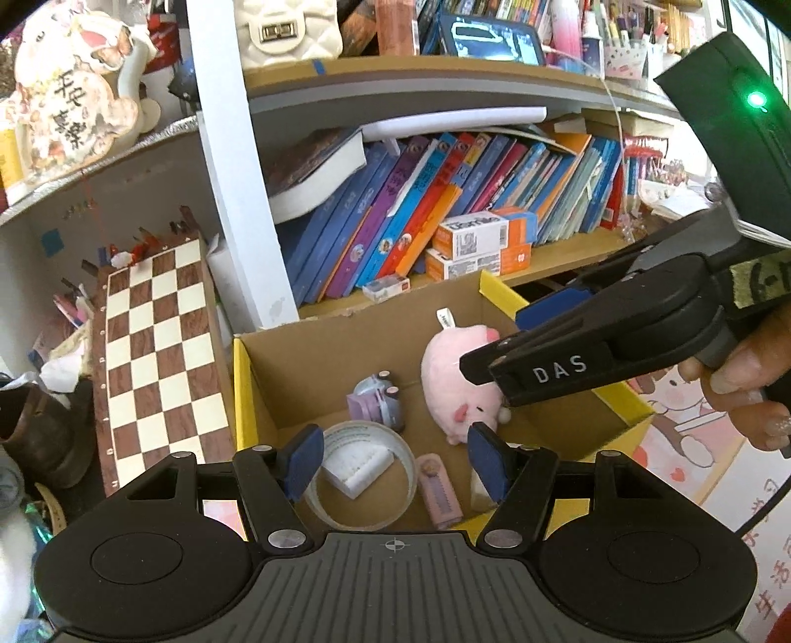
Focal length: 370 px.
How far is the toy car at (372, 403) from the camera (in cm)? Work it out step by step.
Physical size ≈ 4.7 cm
Edges: (348, 407), (399, 400)
Size in pixels = √((399 - 348)² + (407 - 400)²) = 51 px
Distance = focal length × physical size / size in pixels = 370 × 4.7 / 51 = 34.1 cm
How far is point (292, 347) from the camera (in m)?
0.311
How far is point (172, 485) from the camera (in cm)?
8.1
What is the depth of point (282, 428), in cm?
35.3
